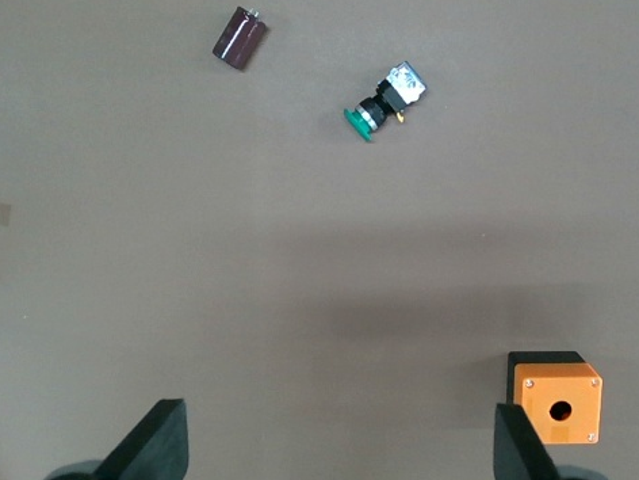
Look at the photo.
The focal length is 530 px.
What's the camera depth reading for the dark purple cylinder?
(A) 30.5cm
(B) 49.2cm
(B)
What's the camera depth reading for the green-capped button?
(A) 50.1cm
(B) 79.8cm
(A)
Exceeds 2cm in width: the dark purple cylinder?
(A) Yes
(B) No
(A)
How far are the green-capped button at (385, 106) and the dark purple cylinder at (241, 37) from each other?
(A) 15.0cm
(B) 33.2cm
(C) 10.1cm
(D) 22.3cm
(A)
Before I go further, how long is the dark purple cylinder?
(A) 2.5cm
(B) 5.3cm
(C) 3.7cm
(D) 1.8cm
(B)
